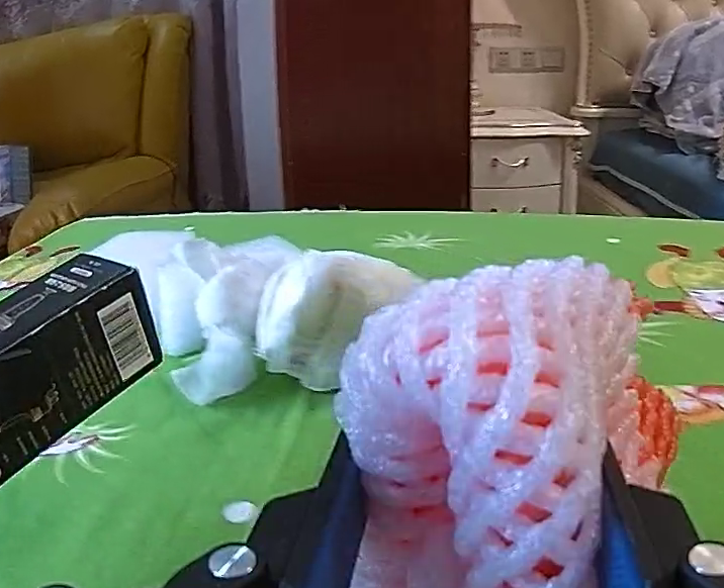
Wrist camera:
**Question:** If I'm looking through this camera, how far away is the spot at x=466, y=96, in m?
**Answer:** 0.845 metres

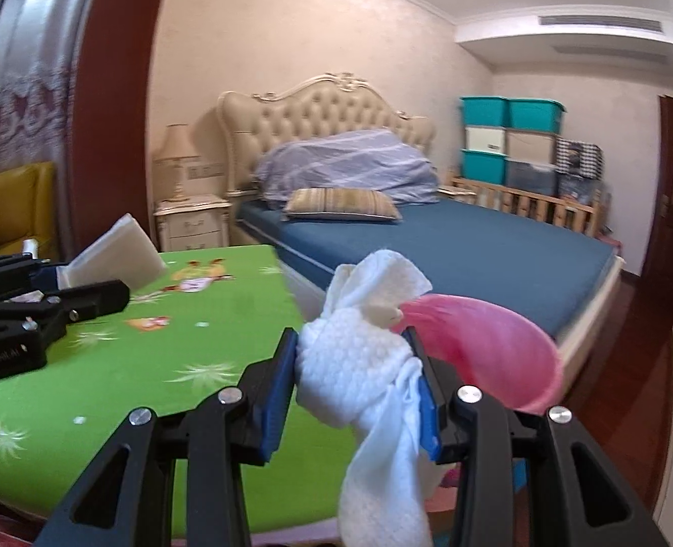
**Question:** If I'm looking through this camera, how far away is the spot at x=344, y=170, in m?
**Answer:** 1.869 metres

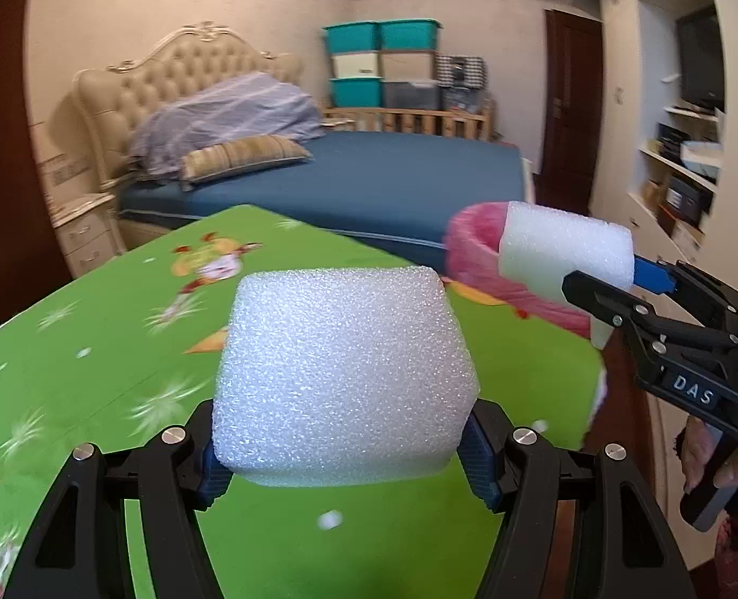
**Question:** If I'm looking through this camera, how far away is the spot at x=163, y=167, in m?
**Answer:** 1.282 metres

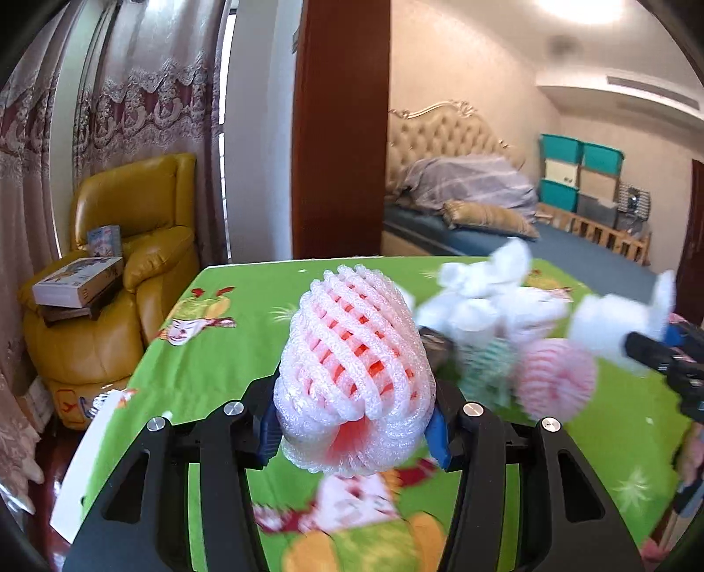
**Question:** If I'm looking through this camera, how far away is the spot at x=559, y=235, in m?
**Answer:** 1.595 metres

